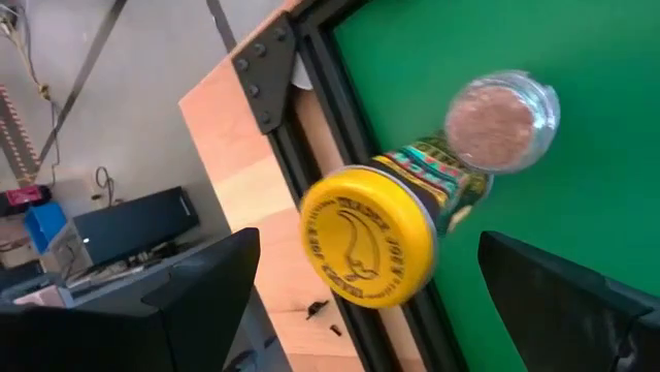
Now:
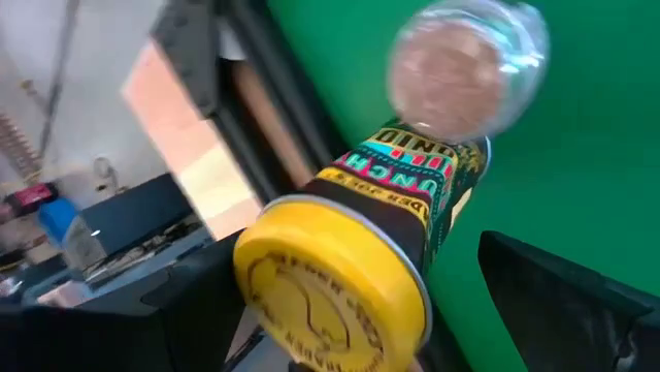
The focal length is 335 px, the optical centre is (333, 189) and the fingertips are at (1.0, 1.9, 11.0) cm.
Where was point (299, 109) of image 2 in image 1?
[353, 133]
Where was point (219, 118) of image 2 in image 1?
[276, 134]
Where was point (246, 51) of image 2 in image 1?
[314, 83]
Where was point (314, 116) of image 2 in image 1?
[364, 140]
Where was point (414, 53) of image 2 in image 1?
[469, 104]
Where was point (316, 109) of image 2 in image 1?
[366, 134]
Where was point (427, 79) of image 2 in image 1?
[477, 124]
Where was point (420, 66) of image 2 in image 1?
[472, 114]
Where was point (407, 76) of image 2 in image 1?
[462, 120]
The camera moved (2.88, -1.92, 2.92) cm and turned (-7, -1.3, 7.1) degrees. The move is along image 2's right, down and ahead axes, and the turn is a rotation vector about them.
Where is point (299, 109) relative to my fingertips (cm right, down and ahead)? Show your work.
In image 1: (353, 133)
Lens distortion: small
Corrected for the turn = (353, 133) rotated by (7, 1.3, -7.1) degrees = (351, 87)
Disparity in x = 351 − 299 = 52 px
Pixels from centre = 351 − 333 = 18 px
Depth = (focal length × move right − pixels from centre × move ahead) ÷ disparity = (335 × 2.88 − 18 × 2.92) ÷ 52 = (964.8 − 52.56) ÷ 52 = 912.24 ÷ 52 = 17.5 cm
Right of the camera = (x − centre x) × depth ÷ focal length = (299 − 333) × 17.5 ÷ 335 = -1.8 cm
Down from the camera = (y − centre y) × depth ÷ focal length = (109 − 189) × 17.5 ÷ 335 = -4.2 cm
Offset = (right, down, depth) − fingertips = (-1.8, -4.2, 17.5) − (1.0, 1.9, 11.0) = (-2.8, -6.1, 6.5) cm
Would closing now pinch that exact spot? no
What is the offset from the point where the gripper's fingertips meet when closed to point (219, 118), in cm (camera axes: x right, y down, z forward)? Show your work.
In image 1: (276, 134)
Lens distortion: small
Corrected for the turn = (276, 134) rotated by (7, 1.3, -7.1) degrees = (273, 99)
Disparity in x = 273 − 219 = 54 px
Pixels from centre = 273 − 333 = -60 px
Depth = (focal length × move right − pixels from centre × move ahead) ÷ disparity = (335 × 2.88 − (-60) × 2.92) ÷ 54 = (964.8 − (-175.2)) ÷ 54 = 1140 ÷ 54 = 21.1 cm
Right of the camera = (x − centre x) × depth ÷ focal length = (219 − 333) × 21.1 ÷ 335 = -7.2 cm
Down from the camera = (y − centre y) × depth ÷ focal length = (118 − 189) × 21.1 ÷ 335 = -4.5 cm
Offset = (right, down, depth) − fingertips = (-7.2, -4.5, 21.1) − (1.0, 1.9, 11.0) = (-8.2, -6.4, 10.1) cm
Would closing now pinch that exact spot? no
